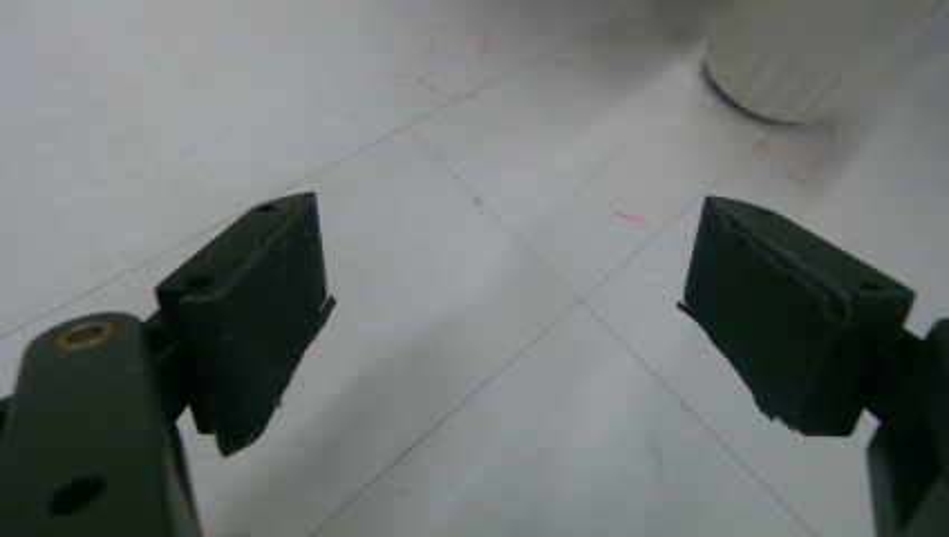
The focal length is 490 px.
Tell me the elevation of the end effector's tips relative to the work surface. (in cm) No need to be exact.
The drop is 5 centimeters.
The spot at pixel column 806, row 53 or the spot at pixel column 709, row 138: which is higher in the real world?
The spot at pixel column 806, row 53 is higher.
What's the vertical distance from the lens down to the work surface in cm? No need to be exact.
It's 14 centimeters up.
